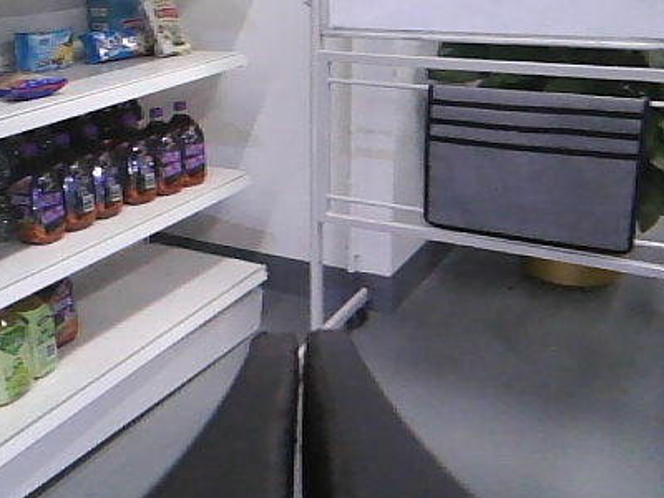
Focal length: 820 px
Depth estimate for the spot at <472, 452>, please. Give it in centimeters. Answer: ~171.1 cm.
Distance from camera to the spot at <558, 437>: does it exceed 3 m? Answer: No.
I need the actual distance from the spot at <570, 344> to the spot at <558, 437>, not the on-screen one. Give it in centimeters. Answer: ~41.3 cm.
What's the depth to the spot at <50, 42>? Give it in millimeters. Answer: ~1752 mm.
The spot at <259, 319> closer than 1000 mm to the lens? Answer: No.
